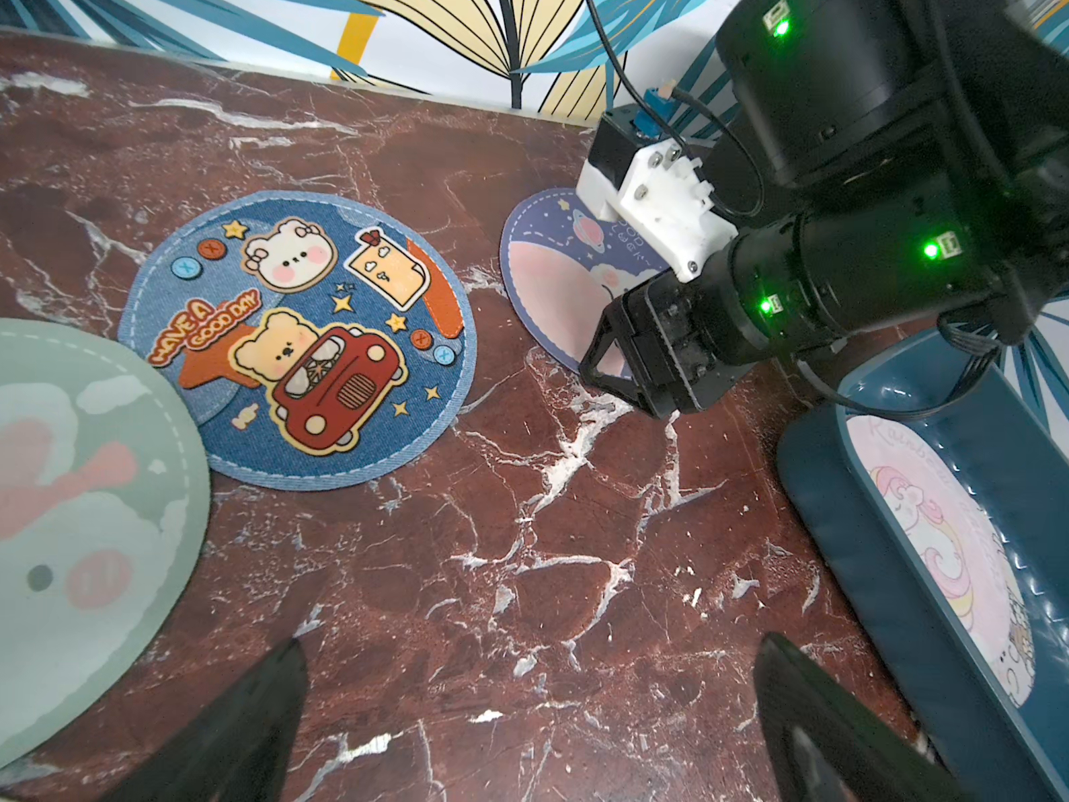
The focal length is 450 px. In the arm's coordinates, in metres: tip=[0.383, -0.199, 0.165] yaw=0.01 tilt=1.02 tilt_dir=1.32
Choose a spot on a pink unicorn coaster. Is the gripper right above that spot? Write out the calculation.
Pink unicorn coaster: at (933, 534)
Where the gripper would land: (411, 656)
Gap right in the picture ≈ 0.391 m
Gap up in the picture ≈ 0.078 m
Picture right, in the arm's axes = (cos(yaw), sin(yaw)) = (cos(0.01), sin(0.01)) = (1.000, 0.010)
Picture up, in the arm's axes = (-sin(yaw), cos(yaw)) = (-0.010, 1.000)
Move = gap right × picture right + gap up × picture up = 0.391 × (1.000, 0.010) + 0.078 × (-0.010, 1.000) = (0.390, 0.082) m
New position = tip + move = (0.383, -0.199) + (0.390, 0.082) = (0.773, -0.117) m
Length of the move = √(0.390² + 0.082²) = 0.399 m
Lined up (within 0.02 m)? 0.399 ≥ 0.02, so no
